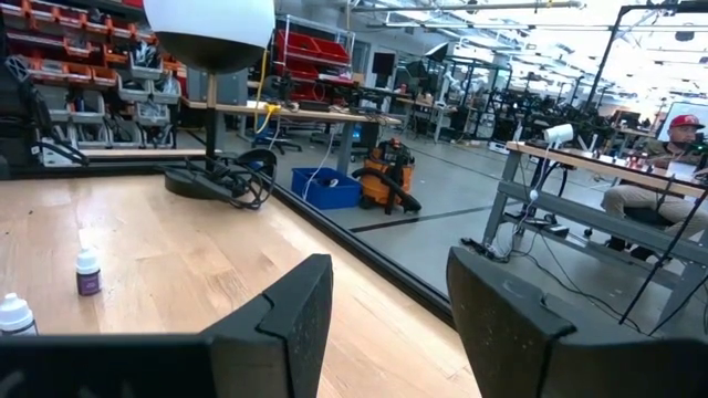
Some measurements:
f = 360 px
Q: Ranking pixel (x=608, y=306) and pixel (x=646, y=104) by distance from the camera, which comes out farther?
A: pixel (x=646, y=104)
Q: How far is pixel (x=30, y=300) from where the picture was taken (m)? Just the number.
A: 0.32
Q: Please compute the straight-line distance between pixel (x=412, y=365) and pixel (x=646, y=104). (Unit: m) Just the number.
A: 4.93
